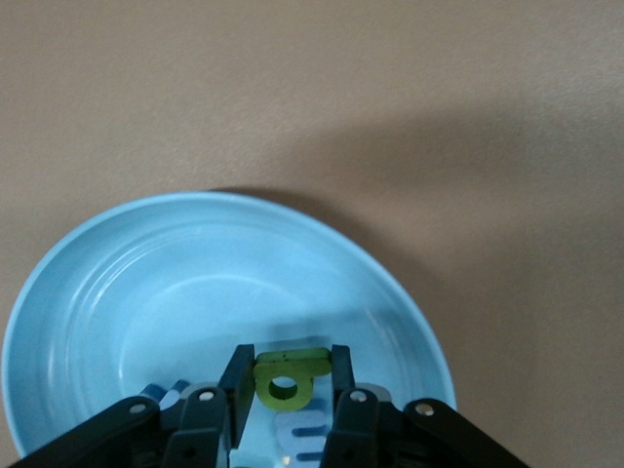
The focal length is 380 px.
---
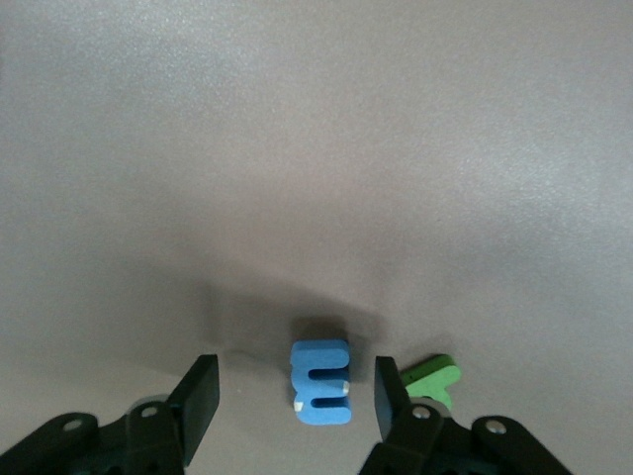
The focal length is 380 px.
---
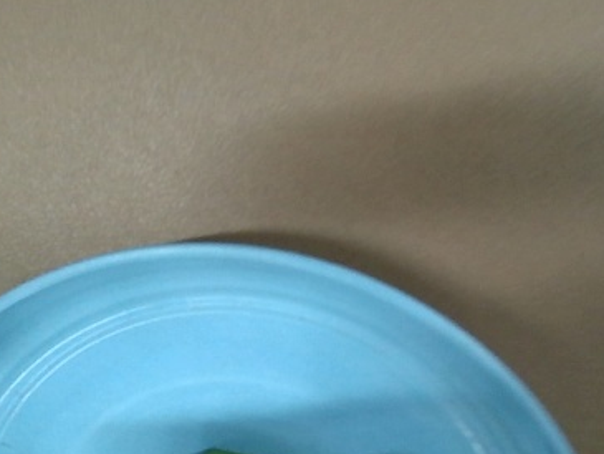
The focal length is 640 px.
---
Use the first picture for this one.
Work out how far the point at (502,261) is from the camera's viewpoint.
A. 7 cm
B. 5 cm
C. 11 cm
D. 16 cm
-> D
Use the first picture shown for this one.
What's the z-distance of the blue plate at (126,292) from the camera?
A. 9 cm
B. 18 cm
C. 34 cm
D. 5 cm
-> B
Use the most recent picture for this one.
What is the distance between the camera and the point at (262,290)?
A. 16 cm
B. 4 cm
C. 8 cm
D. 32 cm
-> A
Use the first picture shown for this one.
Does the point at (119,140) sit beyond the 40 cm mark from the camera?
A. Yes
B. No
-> B
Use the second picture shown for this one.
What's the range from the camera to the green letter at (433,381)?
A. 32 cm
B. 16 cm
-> B
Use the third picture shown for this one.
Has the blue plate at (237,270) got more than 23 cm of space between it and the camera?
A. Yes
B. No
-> B
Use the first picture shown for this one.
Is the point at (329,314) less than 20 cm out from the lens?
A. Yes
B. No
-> A
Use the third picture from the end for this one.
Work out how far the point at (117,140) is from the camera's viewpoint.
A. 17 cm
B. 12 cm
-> A
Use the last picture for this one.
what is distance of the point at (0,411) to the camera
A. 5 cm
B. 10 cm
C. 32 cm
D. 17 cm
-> D
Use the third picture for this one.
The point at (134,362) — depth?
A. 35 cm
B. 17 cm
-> B
